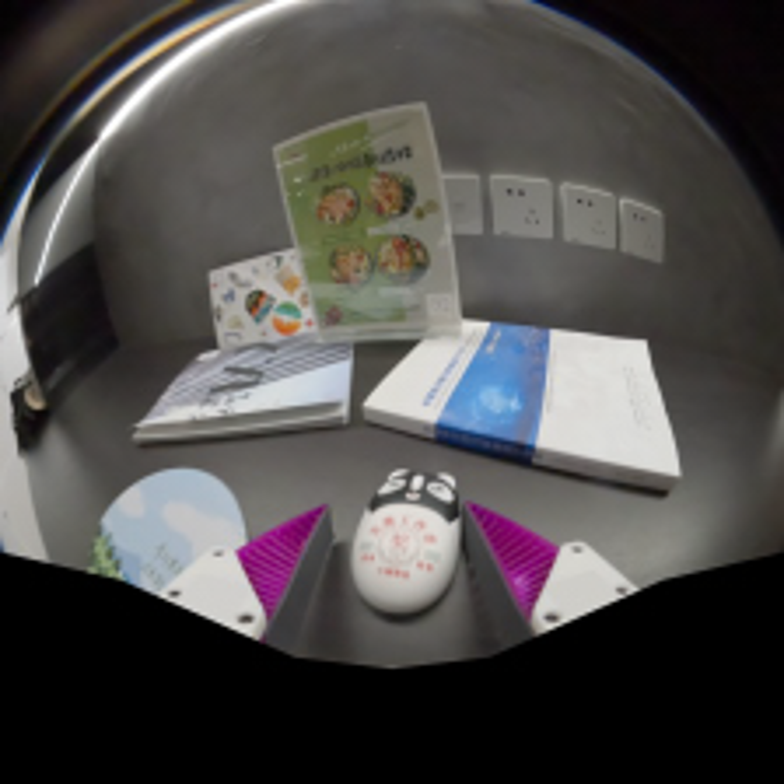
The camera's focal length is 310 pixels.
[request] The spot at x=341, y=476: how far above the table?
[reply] about 0.0cm
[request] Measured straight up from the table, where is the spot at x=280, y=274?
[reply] about 11.6cm
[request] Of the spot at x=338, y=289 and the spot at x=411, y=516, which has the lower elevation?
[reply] the spot at x=411, y=516
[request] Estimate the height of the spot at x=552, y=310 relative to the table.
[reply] about 3.8cm
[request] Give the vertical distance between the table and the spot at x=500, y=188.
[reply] about 21.9cm
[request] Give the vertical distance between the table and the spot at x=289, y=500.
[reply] about 0.0cm
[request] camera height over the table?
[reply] about 18.8cm
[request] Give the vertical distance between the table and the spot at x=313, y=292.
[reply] about 9.0cm
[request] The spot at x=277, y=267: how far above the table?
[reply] about 12.8cm
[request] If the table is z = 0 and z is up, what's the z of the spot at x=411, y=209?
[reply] about 18.9cm
